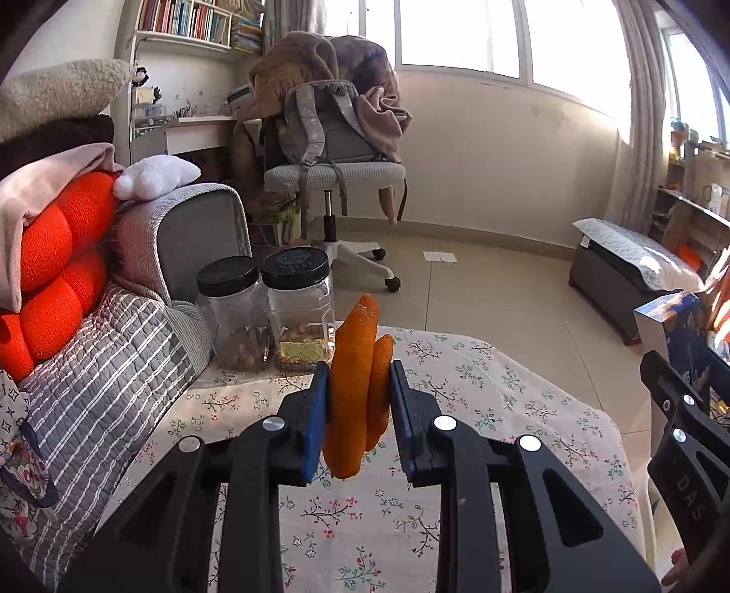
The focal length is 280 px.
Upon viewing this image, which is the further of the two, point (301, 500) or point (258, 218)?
point (258, 218)

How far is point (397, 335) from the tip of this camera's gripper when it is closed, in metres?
0.347

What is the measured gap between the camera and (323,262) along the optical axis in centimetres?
35.4

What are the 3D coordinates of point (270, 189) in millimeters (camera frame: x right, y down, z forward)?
(-285, -361, 821)

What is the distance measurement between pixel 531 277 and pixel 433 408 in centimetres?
145.7

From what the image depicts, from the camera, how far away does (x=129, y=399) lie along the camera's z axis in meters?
0.252

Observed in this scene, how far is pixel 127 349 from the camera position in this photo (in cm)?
27.0

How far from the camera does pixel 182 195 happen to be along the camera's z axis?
334mm

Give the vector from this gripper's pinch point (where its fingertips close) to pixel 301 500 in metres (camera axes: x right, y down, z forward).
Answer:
(-0.061, 0.174, 0.107)

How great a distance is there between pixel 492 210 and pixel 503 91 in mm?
762

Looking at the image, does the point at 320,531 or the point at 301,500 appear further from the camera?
the point at 301,500

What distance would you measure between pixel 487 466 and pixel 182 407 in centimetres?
40.9

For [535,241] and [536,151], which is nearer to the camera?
[536,151]

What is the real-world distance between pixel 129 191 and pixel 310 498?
18.90 inches

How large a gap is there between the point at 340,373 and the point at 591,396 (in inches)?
35.37

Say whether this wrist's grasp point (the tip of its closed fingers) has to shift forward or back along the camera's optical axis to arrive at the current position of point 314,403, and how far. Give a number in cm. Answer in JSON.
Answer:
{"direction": "back", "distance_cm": 4.2}

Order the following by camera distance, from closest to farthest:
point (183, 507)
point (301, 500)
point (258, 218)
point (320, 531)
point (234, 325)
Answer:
point (183, 507) → point (320, 531) → point (301, 500) → point (234, 325) → point (258, 218)

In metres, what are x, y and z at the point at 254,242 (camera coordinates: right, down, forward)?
(-0.643, -0.362, 1.609)

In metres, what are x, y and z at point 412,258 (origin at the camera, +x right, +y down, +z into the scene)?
(0.268, -0.224, 1.412)

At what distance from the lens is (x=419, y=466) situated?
0.208ft

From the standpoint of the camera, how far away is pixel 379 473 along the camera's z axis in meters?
0.269

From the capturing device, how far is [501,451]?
0.218ft

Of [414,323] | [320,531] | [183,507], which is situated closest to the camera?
[183,507]

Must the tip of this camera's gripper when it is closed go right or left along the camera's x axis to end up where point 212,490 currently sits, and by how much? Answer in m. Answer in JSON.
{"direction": "left", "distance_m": 0.040}

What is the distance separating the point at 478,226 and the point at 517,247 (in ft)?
0.942

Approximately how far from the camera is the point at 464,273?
4.141 feet

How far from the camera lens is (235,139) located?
2.806 ft
